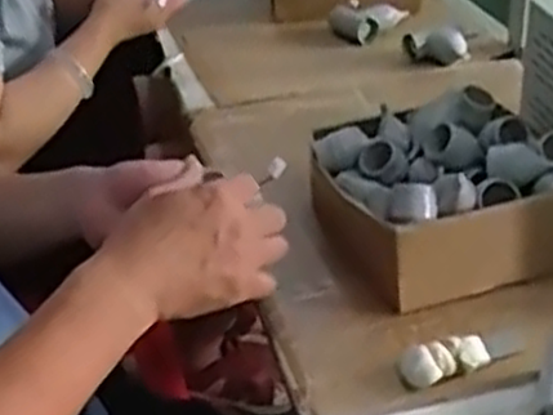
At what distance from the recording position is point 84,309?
603 mm

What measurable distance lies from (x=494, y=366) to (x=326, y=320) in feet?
0.46

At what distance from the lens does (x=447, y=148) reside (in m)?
0.74

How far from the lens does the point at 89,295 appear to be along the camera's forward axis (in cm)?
60.7

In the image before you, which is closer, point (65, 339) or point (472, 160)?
point (65, 339)

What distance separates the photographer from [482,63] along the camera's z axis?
3.700 feet

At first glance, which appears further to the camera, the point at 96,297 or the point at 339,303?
the point at 339,303

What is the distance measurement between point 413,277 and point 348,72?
52.7cm

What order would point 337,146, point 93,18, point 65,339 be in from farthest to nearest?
point 93,18 → point 337,146 → point 65,339

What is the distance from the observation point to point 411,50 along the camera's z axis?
1.17m

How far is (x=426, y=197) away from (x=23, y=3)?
24.80 inches

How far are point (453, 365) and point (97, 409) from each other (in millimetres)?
334

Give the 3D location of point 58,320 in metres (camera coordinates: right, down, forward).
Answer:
(-0.138, 0.072, 0.596)

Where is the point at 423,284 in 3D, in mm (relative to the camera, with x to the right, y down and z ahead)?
(111, 58, 708)

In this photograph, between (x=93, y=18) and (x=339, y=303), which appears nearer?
(x=339, y=303)

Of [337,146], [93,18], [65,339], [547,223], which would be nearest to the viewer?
[65,339]

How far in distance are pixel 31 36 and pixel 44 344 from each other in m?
0.65

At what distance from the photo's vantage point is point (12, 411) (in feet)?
1.84

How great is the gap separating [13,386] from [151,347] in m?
0.78

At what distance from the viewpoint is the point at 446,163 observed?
0.74 meters

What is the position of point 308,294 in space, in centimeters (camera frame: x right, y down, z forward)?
(2.5, 6.8, 73.3)

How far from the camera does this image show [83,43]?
1156mm

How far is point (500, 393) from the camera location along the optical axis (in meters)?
0.61
